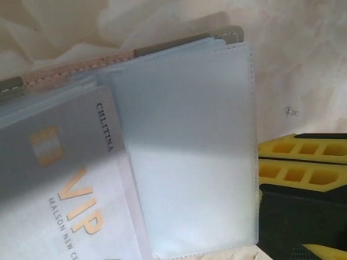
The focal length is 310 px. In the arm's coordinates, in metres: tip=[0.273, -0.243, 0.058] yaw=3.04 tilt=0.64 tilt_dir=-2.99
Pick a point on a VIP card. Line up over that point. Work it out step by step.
VIP card: pixel (66, 213)
Going straight down, the gripper lands at: (104, 225)
Offset right in the image ≈ -0.015 m
Offset up in the image ≈ 0.011 m
Image right, in the arm's axes = (cos(yaw), sin(yaw)) = (cos(3.04), sin(3.04)) = (-0.995, 0.101)
Image up, in the arm's axes = (-sin(yaw), cos(yaw)) = (-0.101, -0.995)
Move = offset right * image right + offset up * image up = -0.015 * (-0.995, 0.101) + 0.011 * (-0.101, -0.995) = (0.014, -0.012) m
Goal = tip + move = (0.273, -0.243) + (0.014, -0.012) = (0.287, -0.255) m
Length of the move = sqrt(0.014^2 + (-0.012)^2) = 0.018 m
Lined up already (within 0.02 m)? 0.018 < 0.02, so yes
